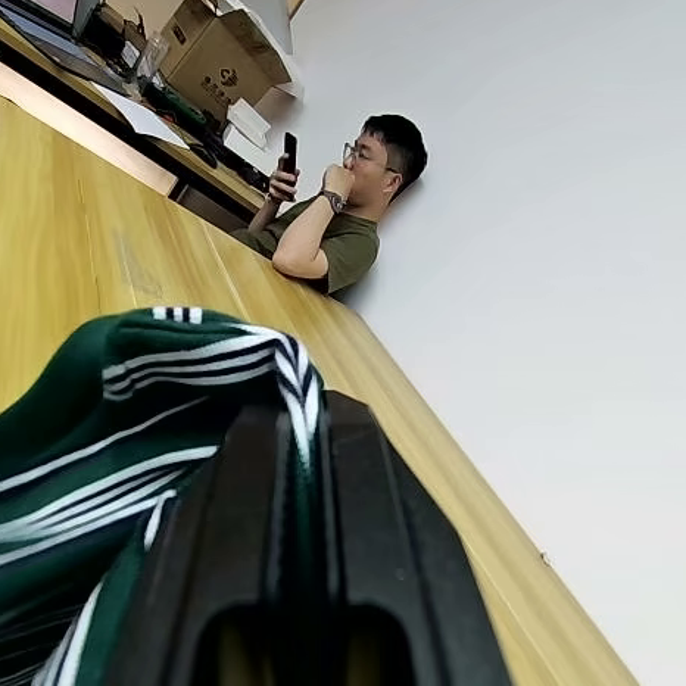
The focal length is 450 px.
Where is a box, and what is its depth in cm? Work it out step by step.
Pixel: (223, 61)
Opposite edges: (173, 87), (255, 25)
Size in pixels = sqrt((255 - 173)^2 + (87 - 25)^2) = 103 px
Physical size: about 31.3 cm
Depth = focal length * physical size / size in pixels = 450 * 31.3 / 103 = 136.7 cm
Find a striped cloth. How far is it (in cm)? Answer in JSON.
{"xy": [108, 424], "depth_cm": 9.8}
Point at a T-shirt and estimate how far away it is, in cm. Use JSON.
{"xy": [349, 259], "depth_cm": 108.8}
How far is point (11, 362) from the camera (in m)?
0.332
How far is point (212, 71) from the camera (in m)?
1.428
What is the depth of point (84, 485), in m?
0.101
